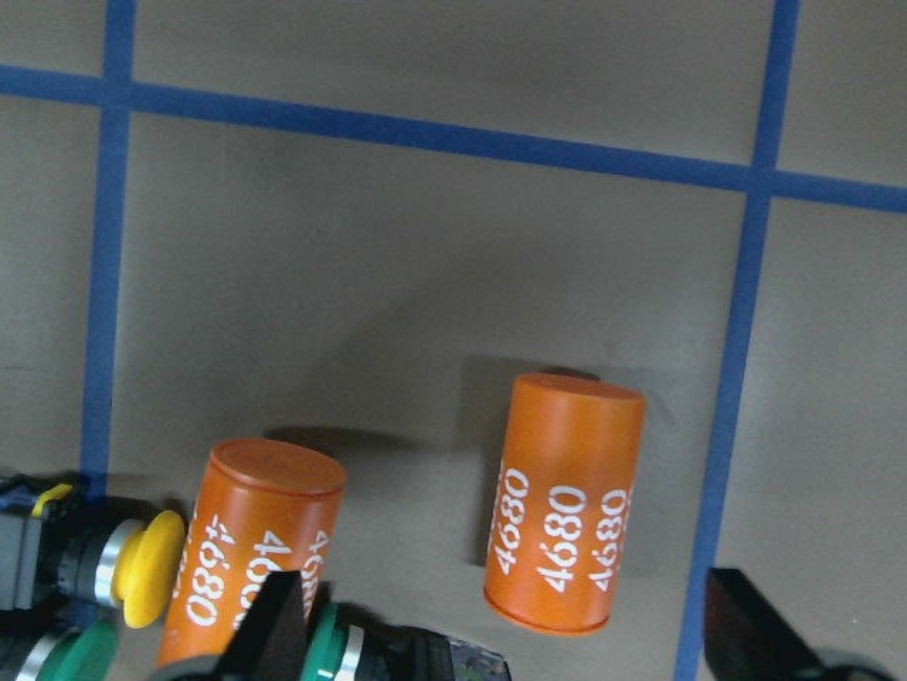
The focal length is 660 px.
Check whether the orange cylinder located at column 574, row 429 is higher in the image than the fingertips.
yes
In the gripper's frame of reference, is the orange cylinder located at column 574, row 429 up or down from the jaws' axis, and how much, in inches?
up by 1 in
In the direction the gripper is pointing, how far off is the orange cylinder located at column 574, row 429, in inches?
2 in
